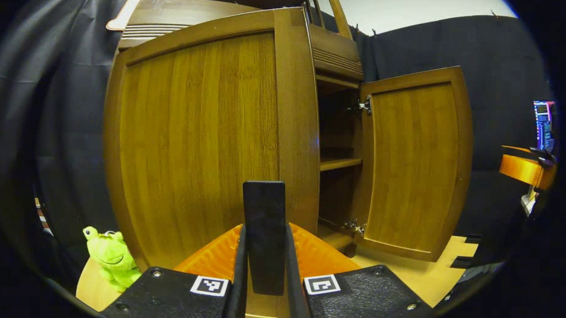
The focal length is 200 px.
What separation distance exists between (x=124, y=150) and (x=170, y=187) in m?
0.078

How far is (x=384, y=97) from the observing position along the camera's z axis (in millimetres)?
395

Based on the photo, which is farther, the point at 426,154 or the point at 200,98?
the point at 426,154

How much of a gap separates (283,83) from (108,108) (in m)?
0.211

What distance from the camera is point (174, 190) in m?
0.166

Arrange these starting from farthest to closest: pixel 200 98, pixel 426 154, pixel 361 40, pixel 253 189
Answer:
pixel 361 40 → pixel 426 154 → pixel 200 98 → pixel 253 189

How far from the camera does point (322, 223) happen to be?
64.8 cm

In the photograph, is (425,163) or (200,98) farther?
(425,163)

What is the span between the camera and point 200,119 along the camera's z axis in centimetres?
15.6

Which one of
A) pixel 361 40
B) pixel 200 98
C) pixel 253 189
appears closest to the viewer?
pixel 253 189

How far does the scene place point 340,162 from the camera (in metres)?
0.457

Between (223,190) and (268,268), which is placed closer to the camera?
(268,268)

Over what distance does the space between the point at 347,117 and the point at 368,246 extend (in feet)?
1.376

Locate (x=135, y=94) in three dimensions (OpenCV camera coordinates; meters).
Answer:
(-0.159, -0.076, 0.156)

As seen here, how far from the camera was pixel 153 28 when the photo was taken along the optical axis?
18.9 cm

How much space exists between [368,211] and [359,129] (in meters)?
0.248

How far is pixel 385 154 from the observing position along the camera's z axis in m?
0.419

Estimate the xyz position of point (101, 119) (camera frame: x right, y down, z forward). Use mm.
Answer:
(-584, -124, 419)

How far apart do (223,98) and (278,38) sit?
81 mm

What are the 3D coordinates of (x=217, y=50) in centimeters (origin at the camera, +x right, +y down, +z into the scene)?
(-5.9, -11.2, 14.7)

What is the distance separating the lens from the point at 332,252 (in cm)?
9.6

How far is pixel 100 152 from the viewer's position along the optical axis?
0.427 m

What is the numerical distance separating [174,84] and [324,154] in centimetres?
51.7
